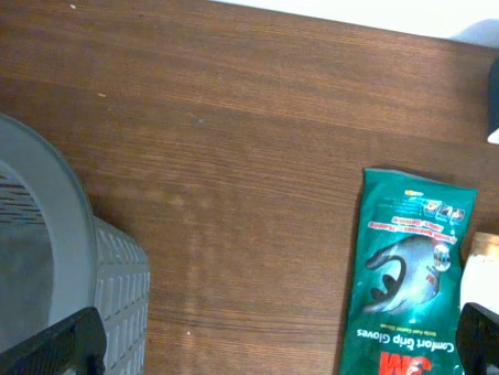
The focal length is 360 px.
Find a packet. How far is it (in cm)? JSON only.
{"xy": [400, 362], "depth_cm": 40.4}
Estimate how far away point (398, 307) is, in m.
0.415
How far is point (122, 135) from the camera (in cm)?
44.2
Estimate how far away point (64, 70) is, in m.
0.449
